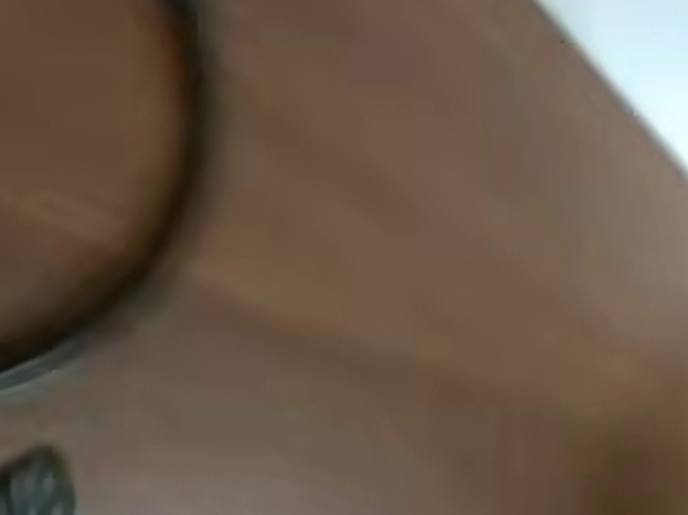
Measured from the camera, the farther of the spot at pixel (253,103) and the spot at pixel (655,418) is the spot at pixel (655,418).
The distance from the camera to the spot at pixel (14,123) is 158 millimeters.
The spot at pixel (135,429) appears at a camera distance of 181 millimeters.
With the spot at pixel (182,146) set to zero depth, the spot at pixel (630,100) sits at 152 millimeters.
